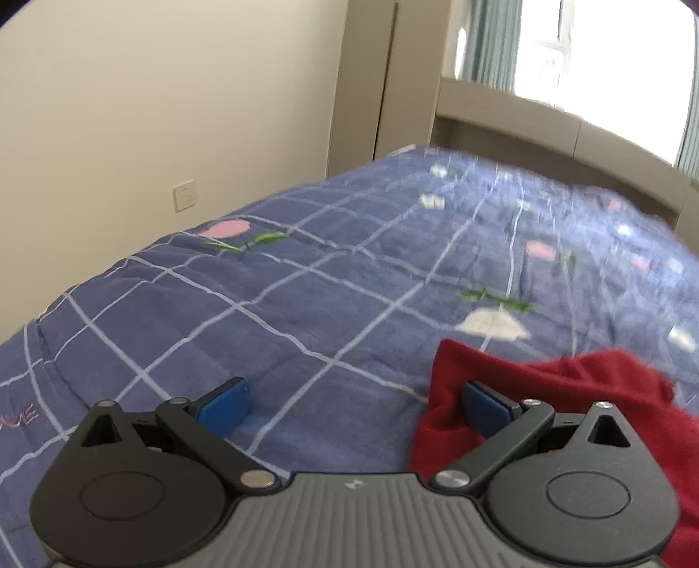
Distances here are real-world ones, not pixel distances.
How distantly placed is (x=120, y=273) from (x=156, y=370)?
119 mm

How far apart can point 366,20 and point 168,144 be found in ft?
3.884

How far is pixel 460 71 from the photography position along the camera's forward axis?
1565mm

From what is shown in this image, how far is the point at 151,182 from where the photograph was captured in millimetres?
872

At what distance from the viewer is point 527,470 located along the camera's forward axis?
53 mm

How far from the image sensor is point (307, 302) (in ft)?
0.664

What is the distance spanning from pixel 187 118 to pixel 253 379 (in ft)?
3.502

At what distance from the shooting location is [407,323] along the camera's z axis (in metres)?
0.201

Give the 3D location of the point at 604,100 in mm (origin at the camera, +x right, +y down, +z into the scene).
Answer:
(1523, -1143, 1320)

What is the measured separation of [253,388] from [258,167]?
131.0 centimetres

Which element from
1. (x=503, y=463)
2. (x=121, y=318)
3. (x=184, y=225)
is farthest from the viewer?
(x=184, y=225)

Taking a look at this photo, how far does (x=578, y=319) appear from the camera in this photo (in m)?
0.231

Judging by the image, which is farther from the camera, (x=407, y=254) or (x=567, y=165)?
(x=567, y=165)

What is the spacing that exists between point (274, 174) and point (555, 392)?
144.0 cm

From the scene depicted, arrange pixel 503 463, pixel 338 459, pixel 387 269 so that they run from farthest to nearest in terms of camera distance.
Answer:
pixel 387 269, pixel 338 459, pixel 503 463

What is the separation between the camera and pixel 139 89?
69.6 cm

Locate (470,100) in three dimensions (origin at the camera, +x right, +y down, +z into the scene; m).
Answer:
(0.552, -0.858, 1.303)

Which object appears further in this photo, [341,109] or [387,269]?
[341,109]

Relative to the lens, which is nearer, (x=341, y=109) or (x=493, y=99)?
(x=493, y=99)

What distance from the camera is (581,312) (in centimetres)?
24.2

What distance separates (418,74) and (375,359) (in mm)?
1595

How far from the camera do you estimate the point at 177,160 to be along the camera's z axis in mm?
929

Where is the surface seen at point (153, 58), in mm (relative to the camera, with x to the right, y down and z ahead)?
(-576, -670, 678)
